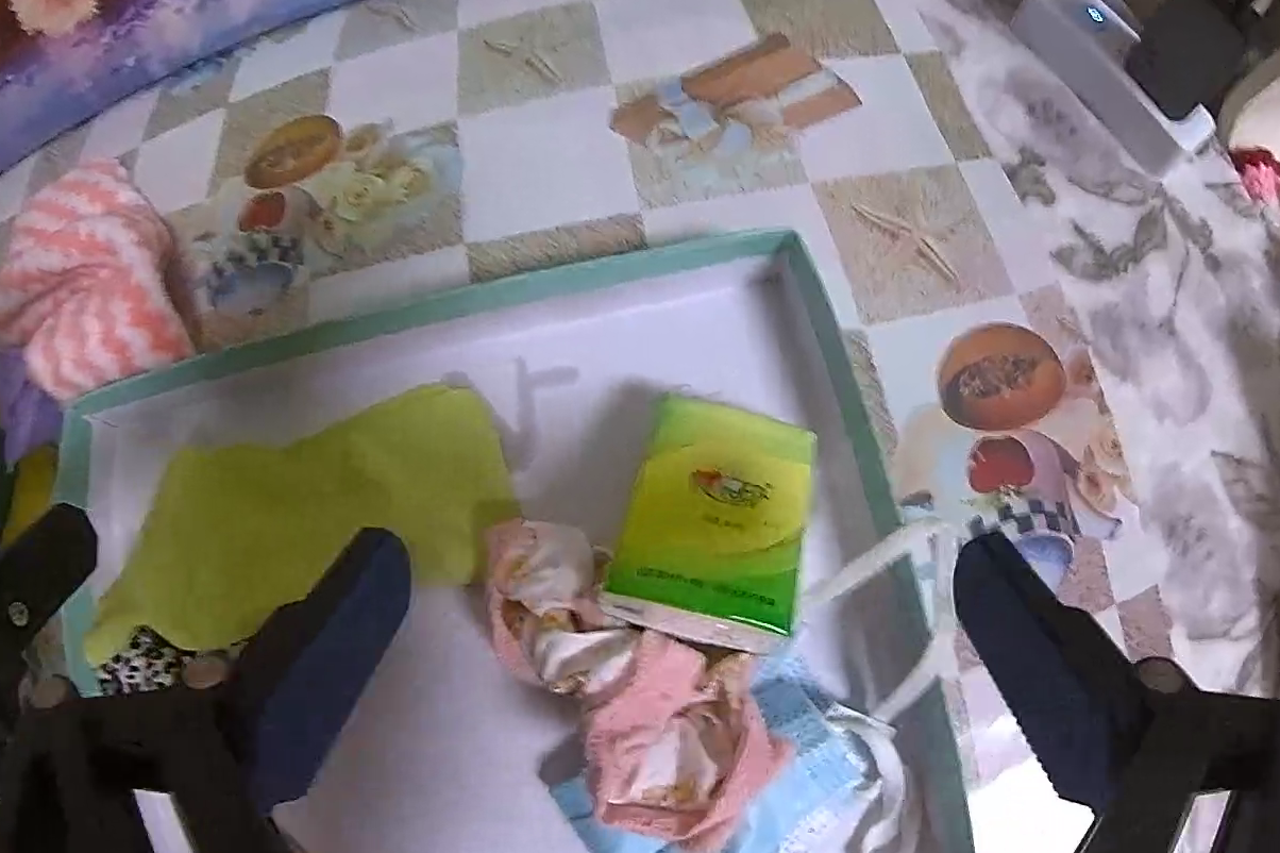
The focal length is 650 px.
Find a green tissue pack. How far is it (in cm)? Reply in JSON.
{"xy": [708, 549], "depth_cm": 15.3}
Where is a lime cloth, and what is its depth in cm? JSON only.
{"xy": [241, 530], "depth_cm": 16.8}
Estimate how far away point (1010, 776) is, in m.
0.160
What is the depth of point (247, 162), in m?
0.251
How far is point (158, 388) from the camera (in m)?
0.189
